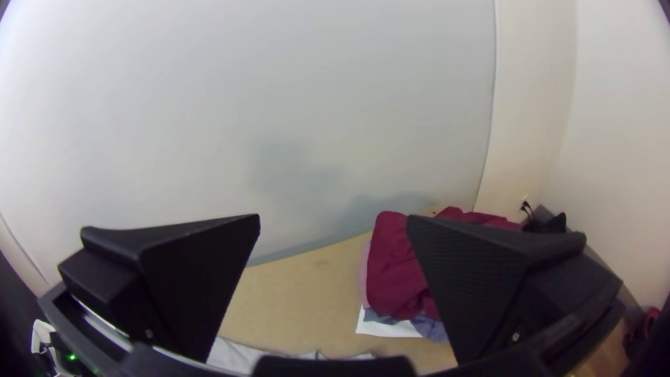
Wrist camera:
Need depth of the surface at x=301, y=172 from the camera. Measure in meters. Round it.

0.48 meters

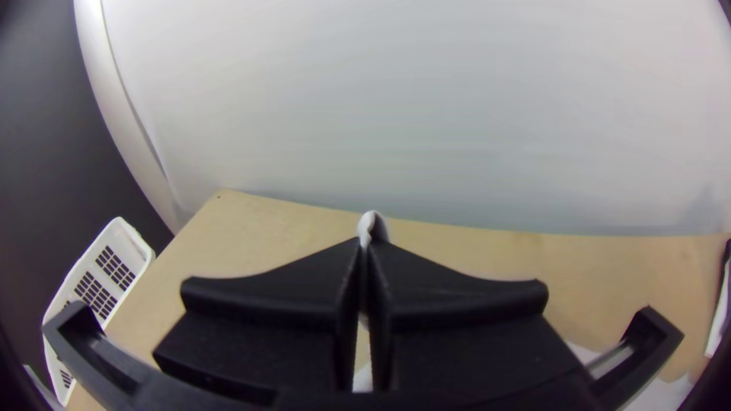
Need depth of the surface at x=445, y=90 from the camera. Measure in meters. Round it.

0.27 meters

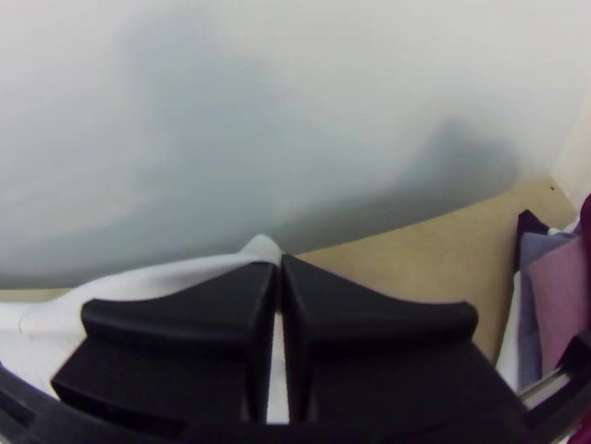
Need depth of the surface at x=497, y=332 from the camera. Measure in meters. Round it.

0.18 meters

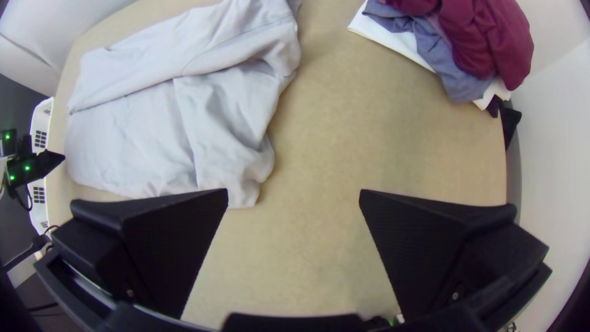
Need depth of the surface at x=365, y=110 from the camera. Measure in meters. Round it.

0.26 meters

